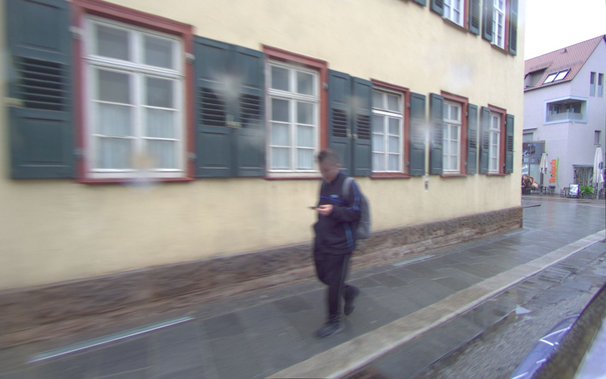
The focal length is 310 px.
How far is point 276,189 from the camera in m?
4.11

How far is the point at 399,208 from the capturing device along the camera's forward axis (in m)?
5.62

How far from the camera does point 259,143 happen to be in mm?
3880

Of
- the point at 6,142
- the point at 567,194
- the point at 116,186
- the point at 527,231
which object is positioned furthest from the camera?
the point at 567,194

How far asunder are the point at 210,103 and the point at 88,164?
1331mm

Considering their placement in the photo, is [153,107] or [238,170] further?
[238,170]

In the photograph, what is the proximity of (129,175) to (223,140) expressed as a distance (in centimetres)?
102

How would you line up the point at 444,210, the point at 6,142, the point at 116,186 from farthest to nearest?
the point at 444,210 → the point at 116,186 → the point at 6,142

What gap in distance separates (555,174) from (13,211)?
42088 millimetres

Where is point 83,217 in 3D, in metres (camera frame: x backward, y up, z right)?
(-2.86, -0.28, -1.97)

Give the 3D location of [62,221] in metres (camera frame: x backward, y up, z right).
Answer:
(-2.76, -0.30, -2.09)

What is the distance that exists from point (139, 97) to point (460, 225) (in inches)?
254

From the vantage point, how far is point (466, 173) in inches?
273

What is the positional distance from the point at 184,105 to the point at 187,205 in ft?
3.48

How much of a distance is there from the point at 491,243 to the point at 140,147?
7266 millimetres

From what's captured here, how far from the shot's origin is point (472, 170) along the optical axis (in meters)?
7.12

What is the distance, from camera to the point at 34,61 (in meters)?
2.59

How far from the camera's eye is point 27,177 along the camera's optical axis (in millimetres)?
2598

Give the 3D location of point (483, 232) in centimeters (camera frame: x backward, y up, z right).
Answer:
(-748, -107, 440)

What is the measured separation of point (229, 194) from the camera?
3.74 m

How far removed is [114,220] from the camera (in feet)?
9.85

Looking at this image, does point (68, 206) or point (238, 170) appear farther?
point (238, 170)
